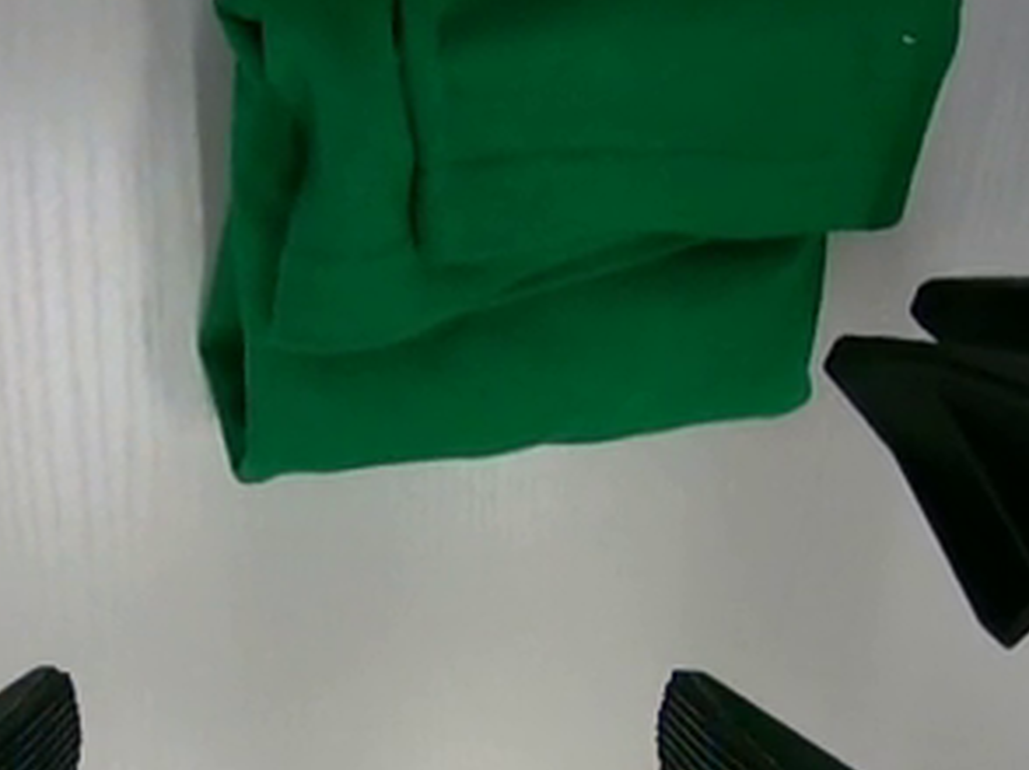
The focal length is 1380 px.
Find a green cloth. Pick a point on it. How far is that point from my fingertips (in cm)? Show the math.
Where the fingertips would meet: pixel (364, 701), depth ~ 14.9 cm
Green cloth: pixel (575, 61), depth ~ 27.3 cm
Ahead = object depth - fingertip depth = 27.3 - 14.9 = 12.4 cm
Right of the fingertips ~ 3.9 cm
Down from the fingertips ~ -11.2 cm
Straight-line distance = sqrt(ahead**2 + right**2 + down**2) = sqrt(12.4**2 + 3.9**2 + (-11.2)**2) = 17.2 cm
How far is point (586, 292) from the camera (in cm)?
30.7
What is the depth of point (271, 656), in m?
0.370
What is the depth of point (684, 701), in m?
0.142
